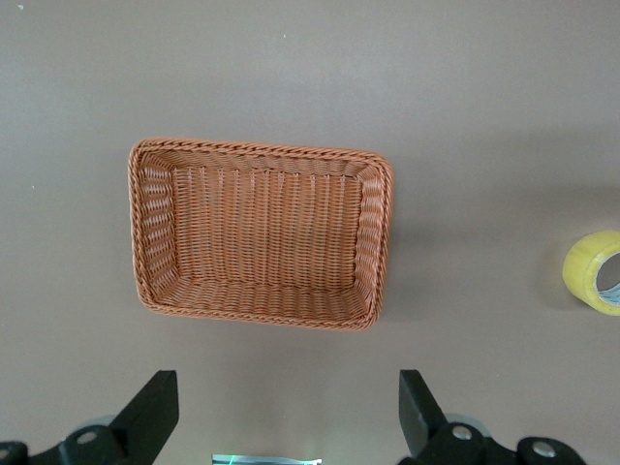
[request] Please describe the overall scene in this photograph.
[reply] The photograph shows a plain grey surface viewed from above, with an empty, rectangular woven basket near the centre. A yellow roll of tape is partly visible at the right edge. Two black gripper fingers extend into view along the bottom, with a shiny, light blue-green object partly visible between them.
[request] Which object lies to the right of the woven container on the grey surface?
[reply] A roll of yellow tape lies to the right of the woven container.
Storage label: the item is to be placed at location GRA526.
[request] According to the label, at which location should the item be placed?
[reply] Location GRA526.
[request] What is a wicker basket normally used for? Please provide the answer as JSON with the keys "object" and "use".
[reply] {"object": "wicker basket", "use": "holding, storing or carrying items"}
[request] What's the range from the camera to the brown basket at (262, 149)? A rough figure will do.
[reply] 18 in
